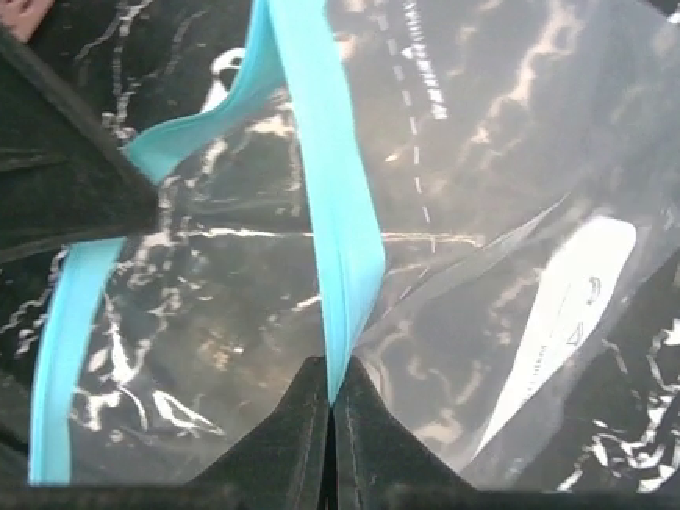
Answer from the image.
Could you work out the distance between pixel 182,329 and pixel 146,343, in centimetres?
Approximately 2.1 centimeters.
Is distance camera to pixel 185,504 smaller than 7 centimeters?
Yes
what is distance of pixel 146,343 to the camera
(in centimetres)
It's 36.1 centimeters away.
